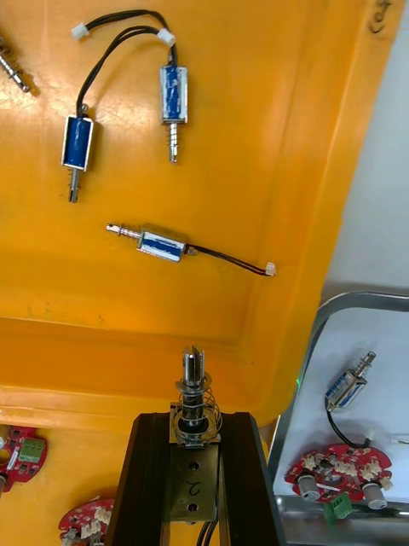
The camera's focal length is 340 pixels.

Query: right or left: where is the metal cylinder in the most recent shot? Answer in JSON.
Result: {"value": "right"}
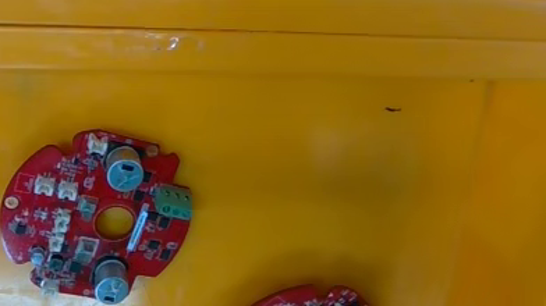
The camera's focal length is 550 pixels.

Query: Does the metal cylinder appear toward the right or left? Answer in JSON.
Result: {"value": "left"}
